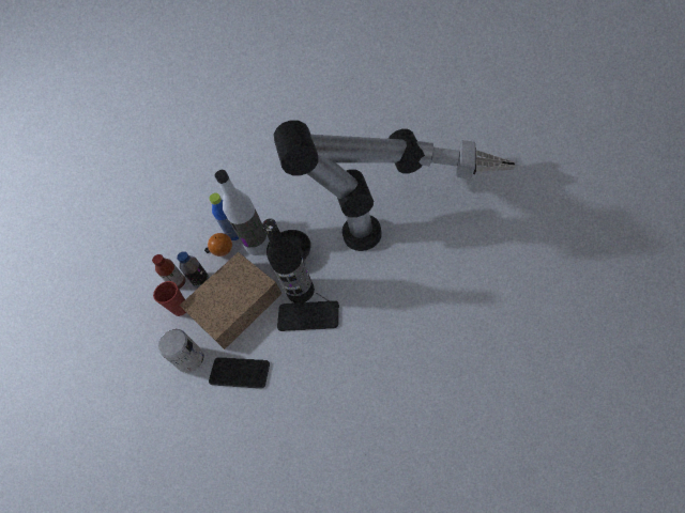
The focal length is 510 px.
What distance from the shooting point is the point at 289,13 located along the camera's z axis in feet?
6.965

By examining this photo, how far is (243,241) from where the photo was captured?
140.6 cm

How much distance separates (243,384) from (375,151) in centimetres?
65.3

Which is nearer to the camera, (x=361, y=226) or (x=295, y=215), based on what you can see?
(x=361, y=226)

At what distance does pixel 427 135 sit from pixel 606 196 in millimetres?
547

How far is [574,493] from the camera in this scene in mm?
1007

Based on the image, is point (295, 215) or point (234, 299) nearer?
point (234, 299)

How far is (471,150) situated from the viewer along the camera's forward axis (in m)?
1.359

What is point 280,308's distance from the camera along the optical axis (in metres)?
1.340

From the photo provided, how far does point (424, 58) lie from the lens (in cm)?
182.0

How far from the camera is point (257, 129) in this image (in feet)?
5.758

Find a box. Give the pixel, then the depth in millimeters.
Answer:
[231,299], 1317 millimeters

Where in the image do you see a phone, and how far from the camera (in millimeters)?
(239, 372), 1259 millimeters

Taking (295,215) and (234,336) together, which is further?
(295,215)

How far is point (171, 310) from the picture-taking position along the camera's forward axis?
1.351 meters

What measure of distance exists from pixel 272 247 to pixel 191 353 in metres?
0.335

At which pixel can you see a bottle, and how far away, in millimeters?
(242, 216), 1314 millimeters

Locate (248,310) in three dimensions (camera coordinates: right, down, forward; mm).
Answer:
(-239, 138, 1298)

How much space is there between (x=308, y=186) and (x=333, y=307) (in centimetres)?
43.8

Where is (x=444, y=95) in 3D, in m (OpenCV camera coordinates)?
(0.339, -0.535, 1.696)
